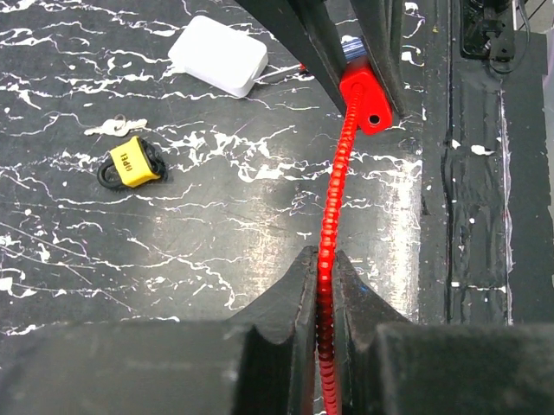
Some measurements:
Input: Looking at the white block seen at [218, 54] and the padlock seen at [136, 162], which would be longer if you measured them in real life?
Output: the white block
Input: With respect to the padlock seen at [136, 162], does the white block seen at [218, 54] appear down or up in the frame?
Output: up
Input: left or right: which way should the padlock seen at [136, 162] move to be centred horizontally in the shot?
Output: right
